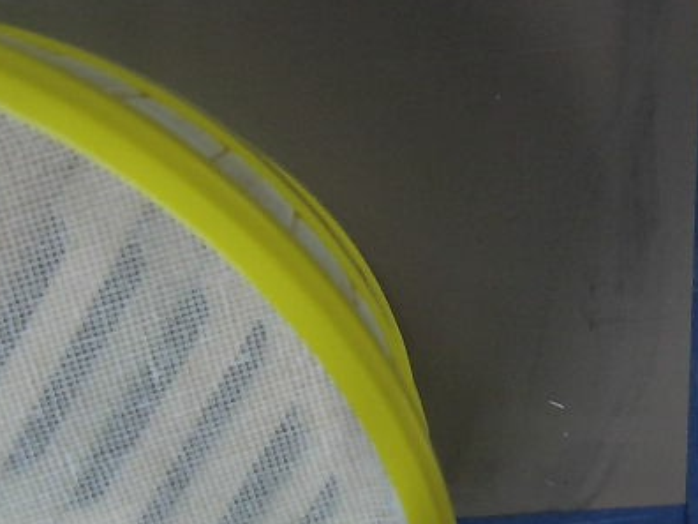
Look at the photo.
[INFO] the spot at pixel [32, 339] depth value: 154 millimeters
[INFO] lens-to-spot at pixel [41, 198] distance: 147 millimeters
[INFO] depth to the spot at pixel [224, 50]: 234 millimeters
